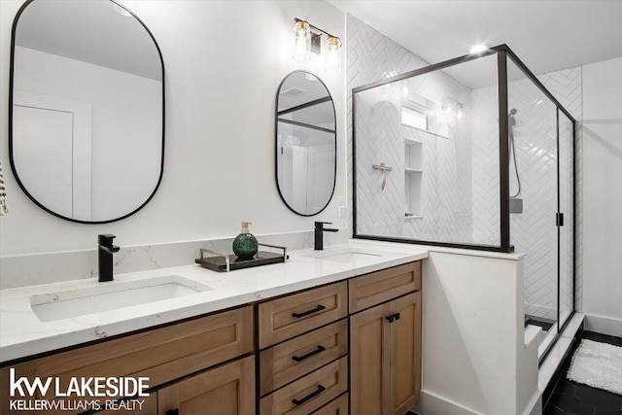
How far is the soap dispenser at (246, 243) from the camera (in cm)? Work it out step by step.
Opposite edges: (245, 221), (244, 260)
Physical size ≈ 18.3 cm
Apparent size = √((245 - 244)² + (260 - 221)²) = 39 px
Focal length ≈ 340 px
Depth = focal length · physical size / apparent size = 340 · 18.3 / 39 = 159.5 cm
